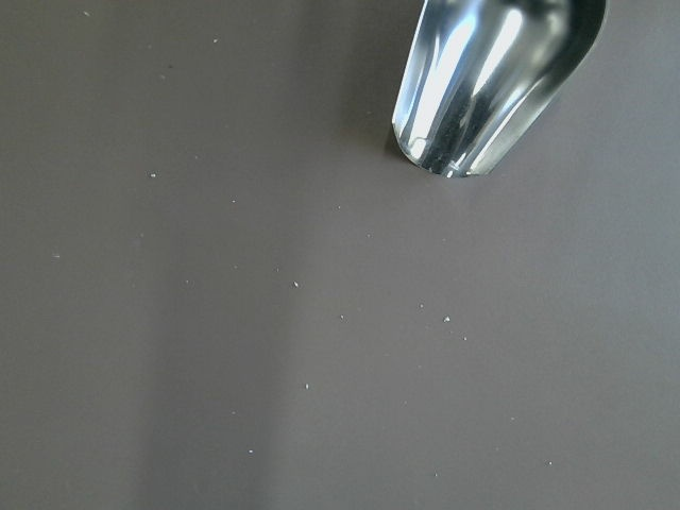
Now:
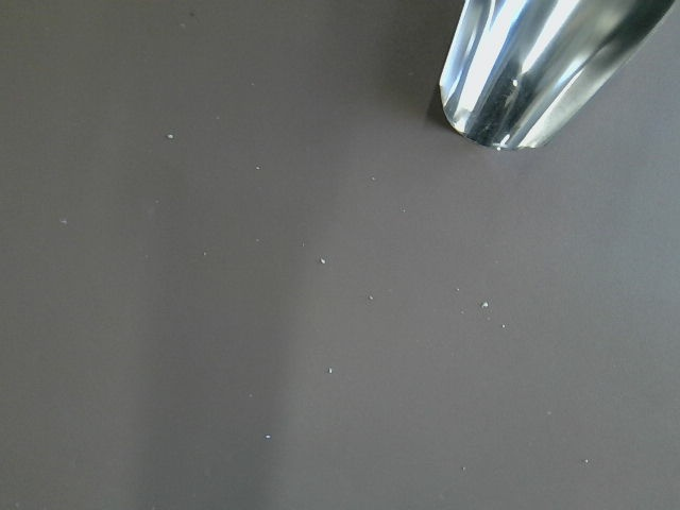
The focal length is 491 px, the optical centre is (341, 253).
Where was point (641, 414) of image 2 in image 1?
[598, 416]
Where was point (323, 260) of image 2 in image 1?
[296, 284]
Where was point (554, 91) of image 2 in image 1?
[497, 122]
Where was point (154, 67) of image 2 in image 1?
[137, 114]
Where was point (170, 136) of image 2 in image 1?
[153, 175]
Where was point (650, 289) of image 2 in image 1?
[598, 299]
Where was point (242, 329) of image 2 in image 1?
[224, 351]
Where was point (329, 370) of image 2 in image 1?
[306, 386]
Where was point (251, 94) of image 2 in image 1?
[225, 135]
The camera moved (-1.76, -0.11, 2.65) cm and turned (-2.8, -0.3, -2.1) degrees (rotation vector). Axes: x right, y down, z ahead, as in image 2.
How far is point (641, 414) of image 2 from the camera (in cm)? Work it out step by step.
Match in image 1: (598, 416)
Lens distortion: small
Corrected for the turn = (598, 416) rotated by (2.8, 0.3, 2.1) degrees = (592, 399)
Disparity in x = 592 - 641 = -49 px
Pixels from centre = 592 - 341 = 251 px
Depth = (focal length * move right - pixels from centre * move ahead) / disparity = (491 * (-1.76) - 251 * 2.65) / (-49) = (-864.16 - 665.15) / (-49) = -1529.31 / (-49) = 31.2 cm
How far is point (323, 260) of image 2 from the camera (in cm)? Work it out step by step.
Match in image 1: (296, 284)
Lens distortion: small
Corrected for the turn = (296, 284) rotated by (2.8, 0.3, 2.1) degrees = (298, 258)
Disparity in x = 298 - 323 = -25 px
Pixels from centre = 298 - 341 = -43 px
Depth = (focal length * move right - pixels from centre * move ahead) / disparity = (491 * (-1.76) - (-43) * 2.65) / (-25) = (-864.16 - (-113.95)) / (-25) = -750.21 / (-25) = 30.0 cm
